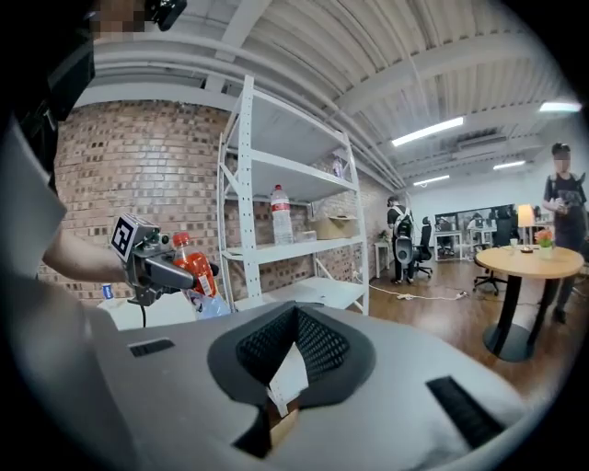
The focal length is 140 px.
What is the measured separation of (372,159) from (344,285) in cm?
283.9

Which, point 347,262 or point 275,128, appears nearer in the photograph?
point 275,128

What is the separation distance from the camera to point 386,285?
2156 mm

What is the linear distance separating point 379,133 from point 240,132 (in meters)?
3.02

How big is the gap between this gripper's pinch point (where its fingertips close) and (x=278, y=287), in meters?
1.27

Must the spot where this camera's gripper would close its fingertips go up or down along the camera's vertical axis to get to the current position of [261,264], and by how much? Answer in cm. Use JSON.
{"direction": "down", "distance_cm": 24.2}

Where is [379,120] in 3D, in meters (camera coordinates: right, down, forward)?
(1.472, -1.968, 1.862)

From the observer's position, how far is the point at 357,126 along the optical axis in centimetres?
169.4

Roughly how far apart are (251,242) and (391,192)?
17.723ft

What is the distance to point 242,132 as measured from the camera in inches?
20.17

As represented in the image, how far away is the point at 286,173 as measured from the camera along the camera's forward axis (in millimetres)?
728

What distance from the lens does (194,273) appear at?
179 mm

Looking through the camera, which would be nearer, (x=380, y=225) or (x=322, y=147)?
(x=322, y=147)

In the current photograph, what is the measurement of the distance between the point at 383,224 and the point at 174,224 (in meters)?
3.97

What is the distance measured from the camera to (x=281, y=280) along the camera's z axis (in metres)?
1.30

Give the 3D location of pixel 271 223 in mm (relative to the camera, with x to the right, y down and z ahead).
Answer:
(-238, -75, 1296)

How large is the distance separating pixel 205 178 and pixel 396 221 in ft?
8.96

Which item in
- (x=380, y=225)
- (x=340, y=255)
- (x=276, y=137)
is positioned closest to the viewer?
(x=276, y=137)

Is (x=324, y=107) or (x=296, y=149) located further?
(x=324, y=107)

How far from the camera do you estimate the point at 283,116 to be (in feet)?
2.57

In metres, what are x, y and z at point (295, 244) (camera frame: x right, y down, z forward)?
(-0.003, 0.064, 0.678)

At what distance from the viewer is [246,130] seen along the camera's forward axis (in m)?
0.52

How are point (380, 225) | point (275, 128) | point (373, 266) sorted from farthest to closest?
1. point (380, 225)
2. point (373, 266)
3. point (275, 128)

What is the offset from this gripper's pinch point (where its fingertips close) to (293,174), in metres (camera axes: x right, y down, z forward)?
(-0.011, -0.369, 0.639)

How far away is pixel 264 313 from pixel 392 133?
353.7cm

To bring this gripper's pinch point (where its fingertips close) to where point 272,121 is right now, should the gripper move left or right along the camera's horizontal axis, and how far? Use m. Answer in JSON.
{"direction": "left", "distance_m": 0.158}

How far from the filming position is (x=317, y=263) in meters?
1.53
